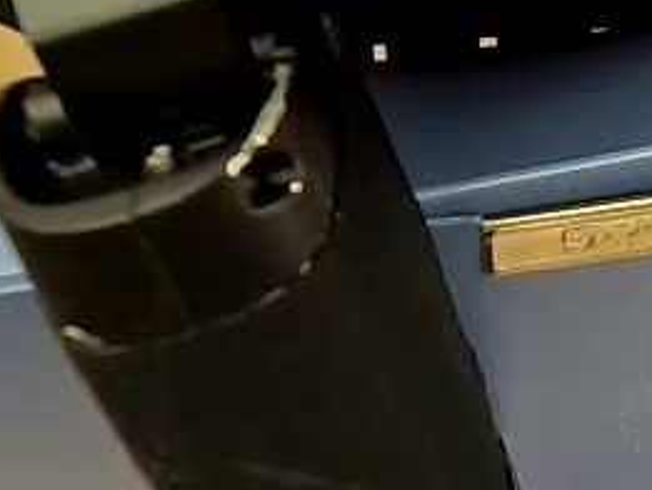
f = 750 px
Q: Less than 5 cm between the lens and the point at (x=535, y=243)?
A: no
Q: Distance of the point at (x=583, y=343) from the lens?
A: approx. 9.2 cm
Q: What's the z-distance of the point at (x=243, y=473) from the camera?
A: approx. 7.6 cm
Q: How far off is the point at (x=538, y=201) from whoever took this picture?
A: approx. 7.9 cm
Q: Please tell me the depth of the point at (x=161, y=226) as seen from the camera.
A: approx. 6.1 cm
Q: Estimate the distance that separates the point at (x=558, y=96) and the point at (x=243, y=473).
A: approx. 5.2 cm
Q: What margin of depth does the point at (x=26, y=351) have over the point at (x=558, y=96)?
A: approx. 2.4 cm
